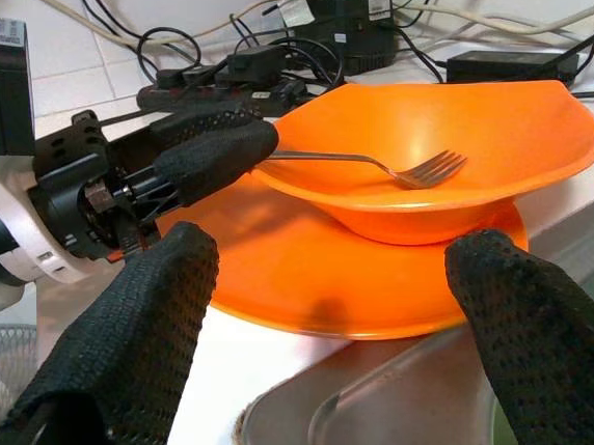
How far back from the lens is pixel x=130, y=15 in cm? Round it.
The z-distance from the camera to pixel x=130, y=15 is 65 centimetres.

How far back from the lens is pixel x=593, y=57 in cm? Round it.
The z-distance from the camera to pixel x=593, y=57 is 42 centimetres.

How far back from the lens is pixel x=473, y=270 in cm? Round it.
The z-distance from the camera to pixel x=473, y=270 is 9 centimetres.

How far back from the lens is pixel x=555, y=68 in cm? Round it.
The z-distance from the camera to pixel x=555, y=68 is 41 centimetres.

